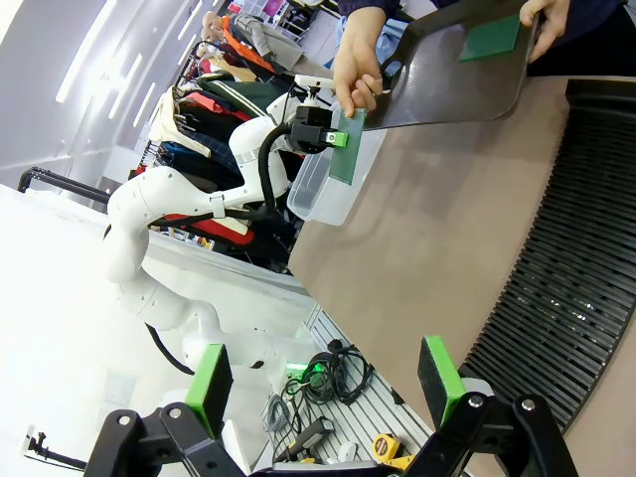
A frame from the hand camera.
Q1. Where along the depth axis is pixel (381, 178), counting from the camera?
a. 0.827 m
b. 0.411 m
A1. a. 0.827 m

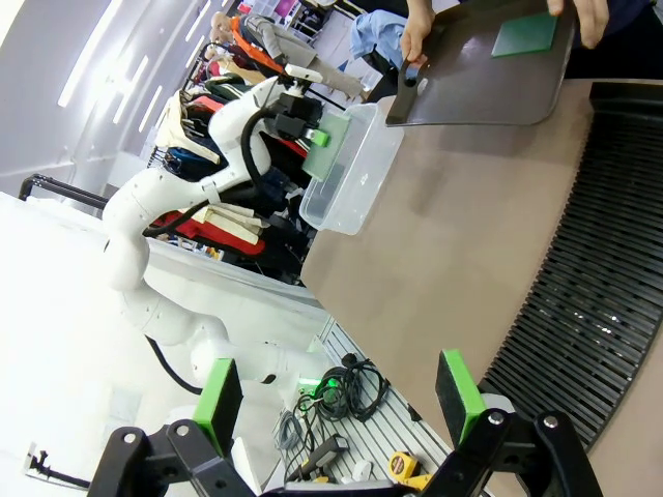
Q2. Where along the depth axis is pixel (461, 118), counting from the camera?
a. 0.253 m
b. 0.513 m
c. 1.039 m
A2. b. 0.513 m

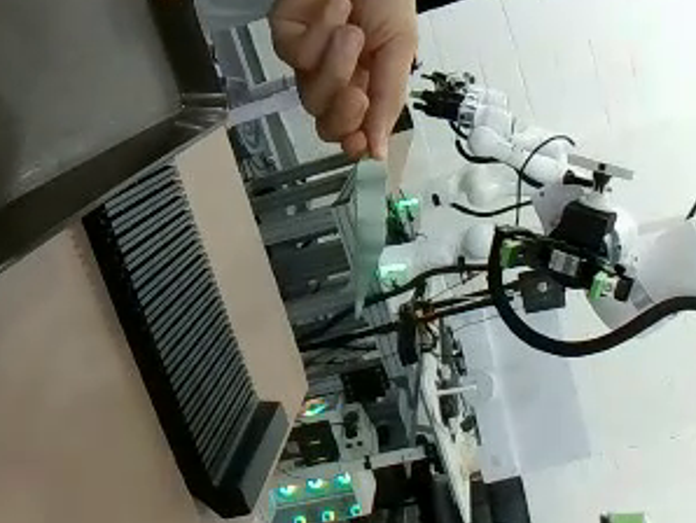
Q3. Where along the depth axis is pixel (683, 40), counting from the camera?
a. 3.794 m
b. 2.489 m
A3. a. 3.794 m

